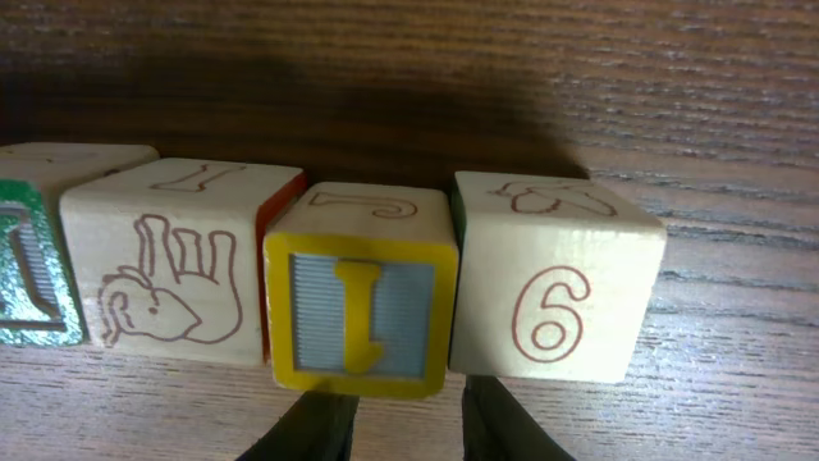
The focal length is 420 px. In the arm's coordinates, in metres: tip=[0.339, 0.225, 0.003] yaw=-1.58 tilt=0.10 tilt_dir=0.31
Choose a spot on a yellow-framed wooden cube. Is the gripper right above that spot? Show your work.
Yellow-framed wooden cube: pixel (361, 314)
Going straight down, the gripper lands at: (406, 349)
Error right in the picture ≈ -0.006 m
Error up in the picture ≈ 0.029 m
Picture right, in the arm's axes = (cos(yaw), sin(yaw)) = (cos(-1.58), sin(-1.58)) = (-0.009, -1.000)
Picture up, in the arm's axes = (-sin(yaw), cos(yaw)) = (1.000, -0.009)
Move = error right × picture right + error up × picture up = -0.006 × (-0.009, -1.000) + 0.029 × (1.000, -0.009) = (0.029, 0.006) m
New position = tip + move = (0.339, 0.225) + (0.029, 0.006) = (0.368, 0.231) m
Length of the move = √(0.029² + 0.006²) = 0.030 m
Lined up (within 0.02 m)? 0.030 ≥ 0.02, so no
